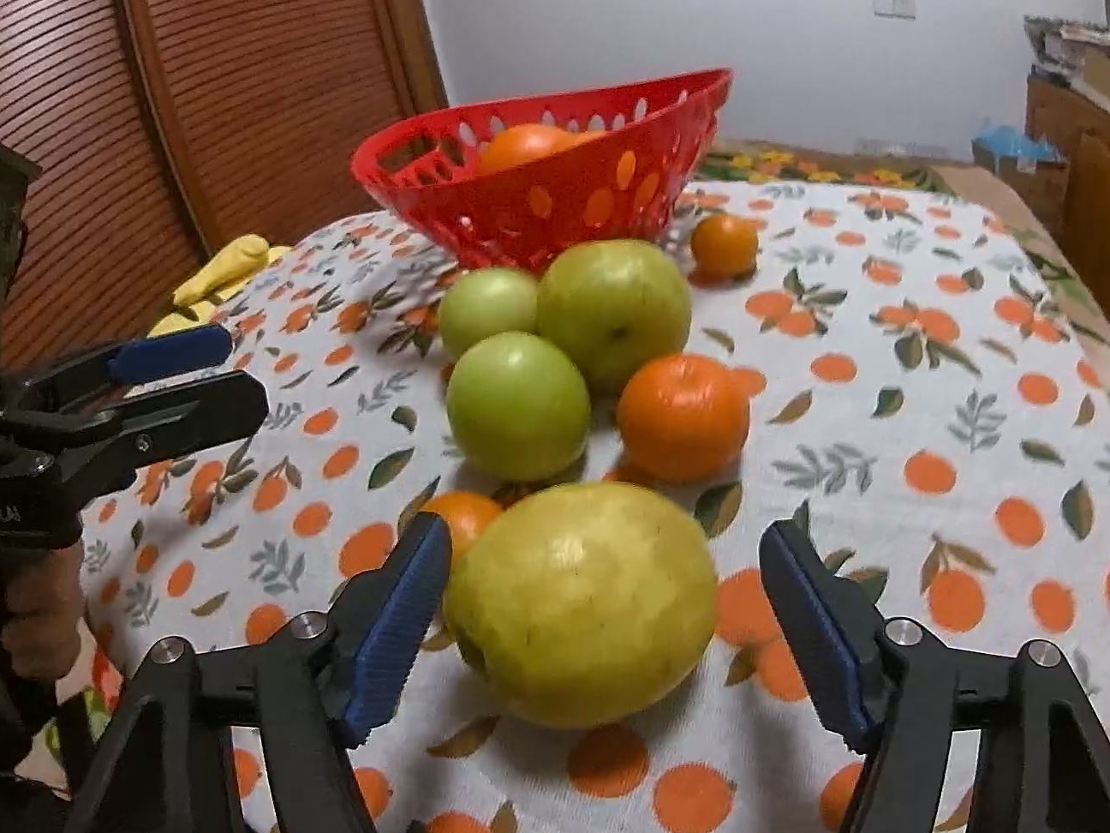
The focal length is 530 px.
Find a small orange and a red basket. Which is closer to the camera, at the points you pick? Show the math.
Small orange: pixel (683, 416), depth ≈ 16.3 cm
Red basket: pixel (607, 188), depth ≈ 23.5 cm
Depths: 16.3 < 23.5
Closer: small orange
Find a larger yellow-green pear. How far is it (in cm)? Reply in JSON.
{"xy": [578, 602], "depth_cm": 9.5}
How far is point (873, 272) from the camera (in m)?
0.267
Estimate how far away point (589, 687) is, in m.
0.091
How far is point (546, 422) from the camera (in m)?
0.172
